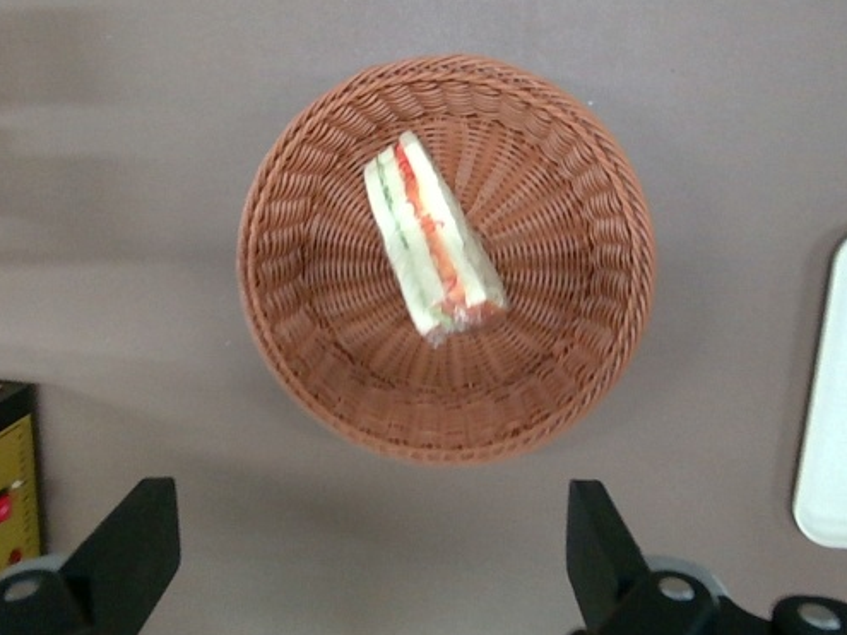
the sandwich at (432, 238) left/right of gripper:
right
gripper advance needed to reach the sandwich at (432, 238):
26 cm
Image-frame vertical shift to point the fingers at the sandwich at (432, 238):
up
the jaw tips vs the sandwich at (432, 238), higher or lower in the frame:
lower
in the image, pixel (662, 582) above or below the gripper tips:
below
